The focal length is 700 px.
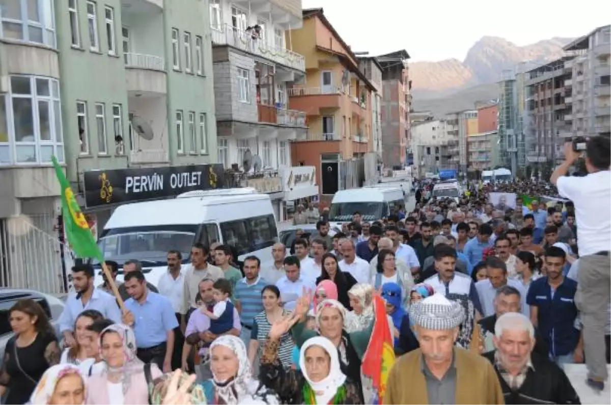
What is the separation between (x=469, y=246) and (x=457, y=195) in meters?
30.9

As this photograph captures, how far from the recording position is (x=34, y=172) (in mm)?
19109

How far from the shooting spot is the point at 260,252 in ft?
49.9

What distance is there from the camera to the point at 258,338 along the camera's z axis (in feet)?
22.5

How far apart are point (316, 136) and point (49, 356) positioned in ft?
136

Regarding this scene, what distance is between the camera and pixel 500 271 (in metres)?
7.49

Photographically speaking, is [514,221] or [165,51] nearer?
[514,221]

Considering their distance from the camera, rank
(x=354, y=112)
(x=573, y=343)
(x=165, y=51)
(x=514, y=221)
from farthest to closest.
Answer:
1. (x=354, y=112)
2. (x=165, y=51)
3. (x=514, y=221)
4. (x=573, y=343)

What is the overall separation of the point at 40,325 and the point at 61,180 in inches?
114

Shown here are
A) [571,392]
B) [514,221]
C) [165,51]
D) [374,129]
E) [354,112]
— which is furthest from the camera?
[374,129]

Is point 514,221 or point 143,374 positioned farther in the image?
point 514,221

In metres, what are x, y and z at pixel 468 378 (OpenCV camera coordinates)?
(0.85, 0.92, 3.64)

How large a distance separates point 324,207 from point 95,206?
1383 centimetres

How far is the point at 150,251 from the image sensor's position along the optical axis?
1196 centimetres

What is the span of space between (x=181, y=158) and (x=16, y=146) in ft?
30.0

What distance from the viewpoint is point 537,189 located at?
43625mm

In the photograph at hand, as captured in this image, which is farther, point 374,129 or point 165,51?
point 374,129

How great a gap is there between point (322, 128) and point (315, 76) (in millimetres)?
3610

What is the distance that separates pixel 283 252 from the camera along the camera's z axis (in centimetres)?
1123

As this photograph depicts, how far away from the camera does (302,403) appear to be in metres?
4.83

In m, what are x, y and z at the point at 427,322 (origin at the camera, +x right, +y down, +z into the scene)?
(0.65, 0.64, 3.70)

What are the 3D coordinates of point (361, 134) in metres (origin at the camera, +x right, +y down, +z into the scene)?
(4.69, -5.66, 58.16)

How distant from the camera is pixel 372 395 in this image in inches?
217
